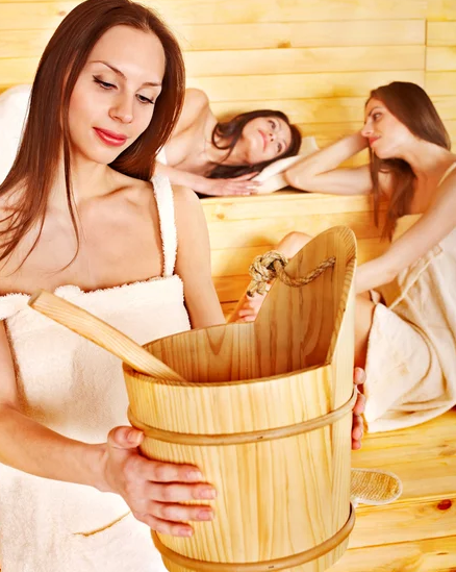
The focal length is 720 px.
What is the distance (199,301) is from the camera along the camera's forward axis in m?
1.22

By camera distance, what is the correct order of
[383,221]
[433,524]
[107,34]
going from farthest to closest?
[383,221] > [433,524] > [107,34]

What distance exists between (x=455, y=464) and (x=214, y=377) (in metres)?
1.37

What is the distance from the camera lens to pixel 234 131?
280cm

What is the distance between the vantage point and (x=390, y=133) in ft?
8.93

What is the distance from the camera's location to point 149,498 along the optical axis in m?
0.70

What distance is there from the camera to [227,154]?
2.79 meters

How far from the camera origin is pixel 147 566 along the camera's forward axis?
1.14 metres

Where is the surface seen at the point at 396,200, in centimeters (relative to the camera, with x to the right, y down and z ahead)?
(65, -33, 279)

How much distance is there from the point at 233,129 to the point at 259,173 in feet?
0.66

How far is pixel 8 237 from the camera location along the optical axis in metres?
1.09

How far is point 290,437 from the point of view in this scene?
64 centimetres

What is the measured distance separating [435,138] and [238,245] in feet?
2.80

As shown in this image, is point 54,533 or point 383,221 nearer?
point 54,533

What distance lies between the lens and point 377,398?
2.33 metres

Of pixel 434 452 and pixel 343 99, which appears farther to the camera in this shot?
pixel 343 99

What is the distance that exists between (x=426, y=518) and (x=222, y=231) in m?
1.30

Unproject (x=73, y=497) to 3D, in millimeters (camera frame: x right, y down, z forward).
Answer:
(-237, 323, 1115)

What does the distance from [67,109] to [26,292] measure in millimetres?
282

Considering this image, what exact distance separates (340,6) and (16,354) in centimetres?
222

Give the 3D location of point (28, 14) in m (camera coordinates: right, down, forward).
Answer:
(-0.72, -0.98, 2.59)

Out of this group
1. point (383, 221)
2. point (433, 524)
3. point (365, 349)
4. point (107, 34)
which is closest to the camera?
point (107, 34)
